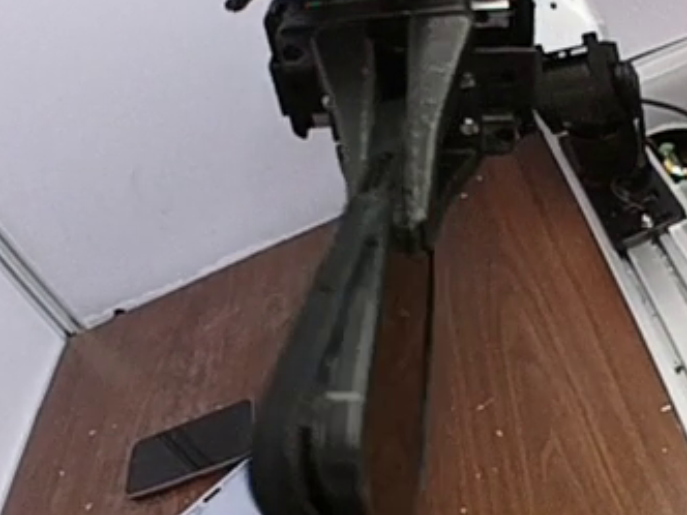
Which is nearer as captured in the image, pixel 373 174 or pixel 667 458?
pixel 373 174

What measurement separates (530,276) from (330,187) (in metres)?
0.352

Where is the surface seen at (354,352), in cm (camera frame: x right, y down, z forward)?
(0.2, 1.9, 14.1)

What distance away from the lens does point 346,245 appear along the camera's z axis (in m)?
0.165

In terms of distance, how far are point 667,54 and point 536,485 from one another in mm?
552

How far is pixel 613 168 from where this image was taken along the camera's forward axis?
58.4cm

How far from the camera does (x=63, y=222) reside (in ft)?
3.001

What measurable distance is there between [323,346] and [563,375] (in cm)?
38.9

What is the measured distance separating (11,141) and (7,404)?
1.120 feet

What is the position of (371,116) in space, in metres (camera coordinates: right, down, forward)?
(0.009, -0.044, 0.216)

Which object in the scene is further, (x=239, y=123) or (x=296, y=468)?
(x=239, y=123)

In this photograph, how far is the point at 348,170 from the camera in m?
0.212

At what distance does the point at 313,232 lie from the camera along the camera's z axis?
82.8 centimetres

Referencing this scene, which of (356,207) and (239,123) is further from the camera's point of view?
(239,123)

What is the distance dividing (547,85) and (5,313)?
0.768 m

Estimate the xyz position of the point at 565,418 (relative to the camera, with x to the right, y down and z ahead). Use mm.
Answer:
(153, 113, 459)

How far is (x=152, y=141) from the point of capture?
0.841 m

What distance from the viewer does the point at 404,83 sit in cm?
22.9

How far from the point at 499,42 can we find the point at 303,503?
0.182m

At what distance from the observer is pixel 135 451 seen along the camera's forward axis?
0.659 m

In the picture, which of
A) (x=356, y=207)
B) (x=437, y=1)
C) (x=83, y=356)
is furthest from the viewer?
(x=83, y=356)

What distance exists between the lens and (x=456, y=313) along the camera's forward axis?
59.7cm

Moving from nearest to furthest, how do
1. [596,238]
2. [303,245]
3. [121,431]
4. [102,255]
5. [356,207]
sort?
1. [356,207]
2. [596,238]
3. [121,431]
4. [303,245]
5. [102,255]
